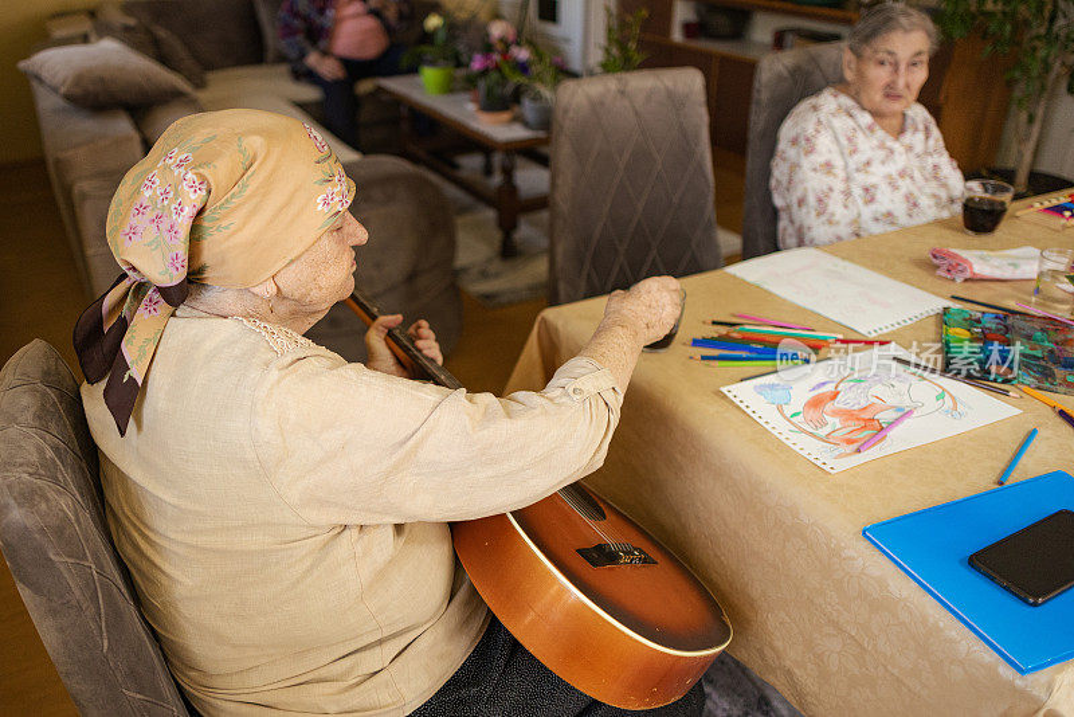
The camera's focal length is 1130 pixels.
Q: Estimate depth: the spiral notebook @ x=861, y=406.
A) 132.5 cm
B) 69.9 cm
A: A
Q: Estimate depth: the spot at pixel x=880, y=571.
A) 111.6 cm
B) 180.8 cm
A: A
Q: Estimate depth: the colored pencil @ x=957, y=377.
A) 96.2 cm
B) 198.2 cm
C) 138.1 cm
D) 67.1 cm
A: C
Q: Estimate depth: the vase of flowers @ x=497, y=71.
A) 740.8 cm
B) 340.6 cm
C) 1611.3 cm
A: B
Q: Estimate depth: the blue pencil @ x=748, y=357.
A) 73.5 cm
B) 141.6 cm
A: B
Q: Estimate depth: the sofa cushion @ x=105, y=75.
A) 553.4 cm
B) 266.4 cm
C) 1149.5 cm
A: B
